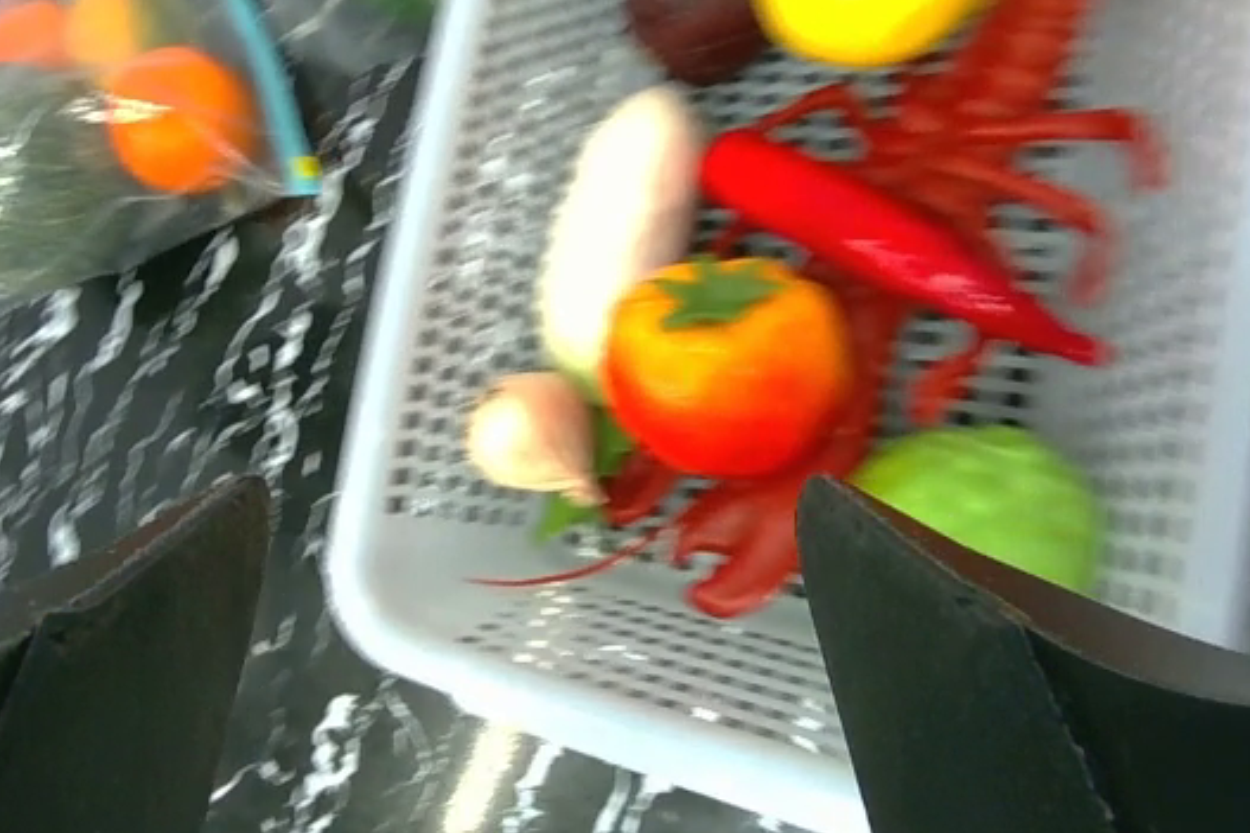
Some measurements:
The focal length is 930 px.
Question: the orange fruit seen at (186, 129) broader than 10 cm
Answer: nope

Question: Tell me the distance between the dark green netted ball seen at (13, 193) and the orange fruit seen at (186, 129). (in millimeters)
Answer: 88 mm

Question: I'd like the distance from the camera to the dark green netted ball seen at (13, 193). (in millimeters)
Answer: 445 mm

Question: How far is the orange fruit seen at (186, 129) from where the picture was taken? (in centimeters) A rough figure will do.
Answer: 45 cm

